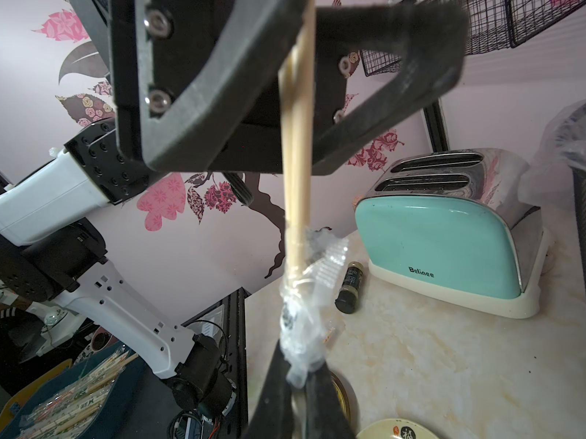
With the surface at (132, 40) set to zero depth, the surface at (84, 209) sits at fifteen centimetres.
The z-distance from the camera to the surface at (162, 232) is sixty-eight centimetres.
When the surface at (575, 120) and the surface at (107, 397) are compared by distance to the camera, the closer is the surface at (575, 120).
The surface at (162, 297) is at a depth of seventy-four centimetres.
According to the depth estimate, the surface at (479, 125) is fifty-nine centimetres from the camera.
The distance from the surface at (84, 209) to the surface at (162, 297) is fifty-eight centimetres.
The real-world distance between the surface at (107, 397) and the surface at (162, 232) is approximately thirty-six centimetres.
